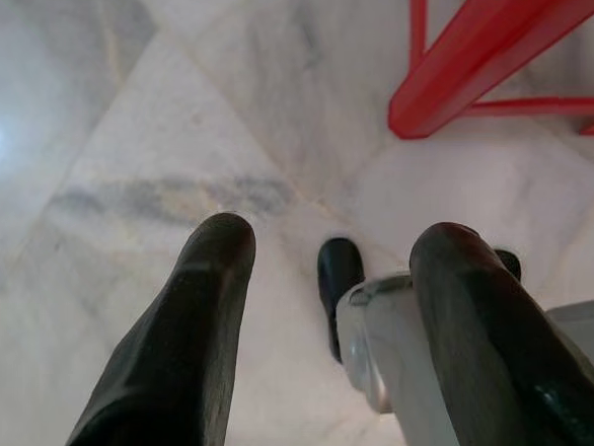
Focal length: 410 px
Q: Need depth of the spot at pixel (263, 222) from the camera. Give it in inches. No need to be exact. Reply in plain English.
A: Relative to the camera, the spot at pixel (263, 222) sits at a depth of 26in.
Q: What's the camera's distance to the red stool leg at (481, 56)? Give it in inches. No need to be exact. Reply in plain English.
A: From the viewpoint of this photo, the red stool leg at (481, 56) is 15in away.
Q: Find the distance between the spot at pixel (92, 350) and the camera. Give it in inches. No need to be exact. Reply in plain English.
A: The z-distance from the camera to the spot at pixel (92, 350) is 27in.
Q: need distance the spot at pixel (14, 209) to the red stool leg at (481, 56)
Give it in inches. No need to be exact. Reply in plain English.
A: A string stretched from the spot at pixel (14, 209) to the red stool leg at (481, 56) would measure 28in.
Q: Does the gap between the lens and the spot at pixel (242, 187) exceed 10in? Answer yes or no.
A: Yes.
